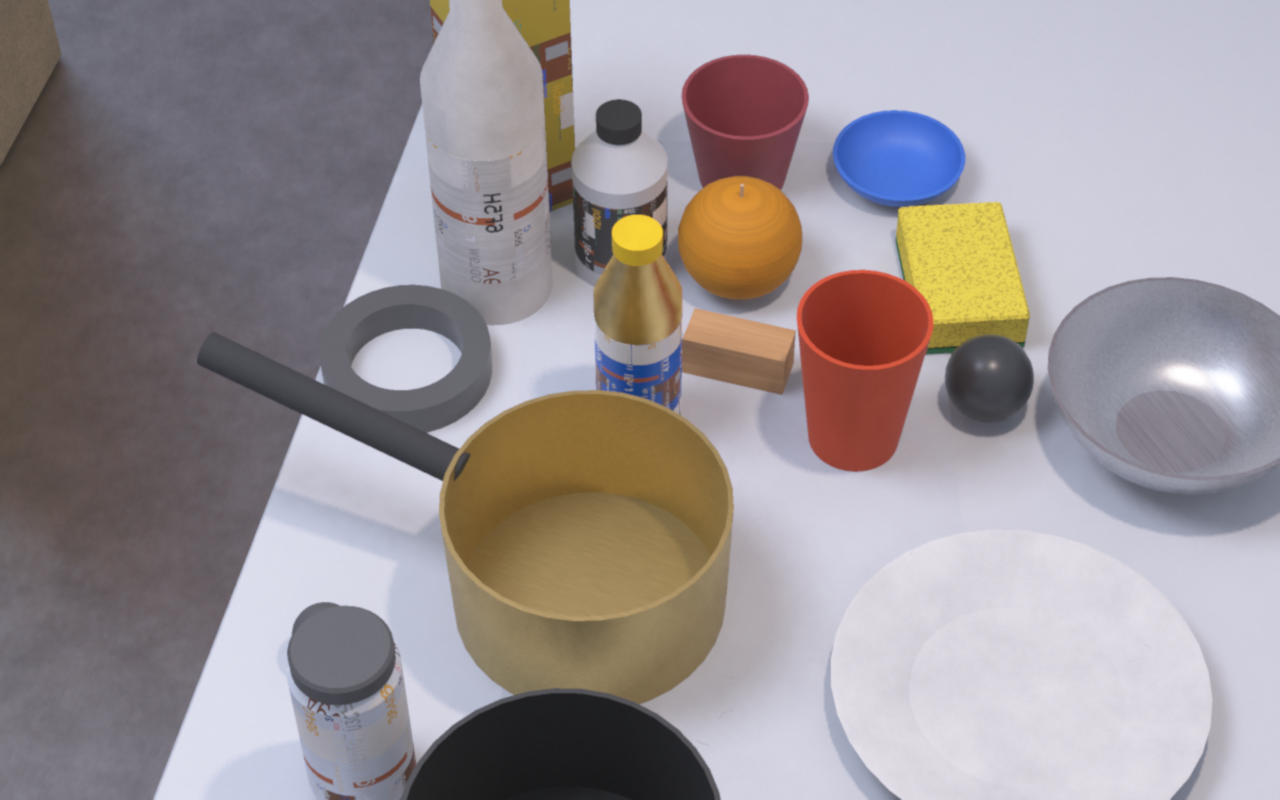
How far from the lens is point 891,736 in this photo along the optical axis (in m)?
1.331

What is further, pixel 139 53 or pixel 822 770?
pixel 139 53

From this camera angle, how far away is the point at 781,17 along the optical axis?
176.9 cm

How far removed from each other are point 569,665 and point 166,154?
5.626 feet

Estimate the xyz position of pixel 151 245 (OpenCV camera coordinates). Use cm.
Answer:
(-58.3, -18.4, 277.6)

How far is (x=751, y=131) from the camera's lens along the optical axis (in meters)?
1.661

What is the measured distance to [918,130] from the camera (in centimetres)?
166.3

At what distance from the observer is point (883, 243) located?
1609 millimetres

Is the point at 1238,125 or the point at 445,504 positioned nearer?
the point at 445,504

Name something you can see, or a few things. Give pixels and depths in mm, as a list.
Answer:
- pot (557, 528): 1441 mm

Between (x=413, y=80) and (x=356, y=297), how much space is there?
143.4cm

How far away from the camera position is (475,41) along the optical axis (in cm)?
139.9

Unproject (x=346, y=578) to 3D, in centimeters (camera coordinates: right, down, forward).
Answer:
(-17.9, 10.9, 142.2)

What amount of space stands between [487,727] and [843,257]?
493 millimetres

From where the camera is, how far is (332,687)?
47.99 inches

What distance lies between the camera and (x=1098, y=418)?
1.495 m

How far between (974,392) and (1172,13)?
1.518ft
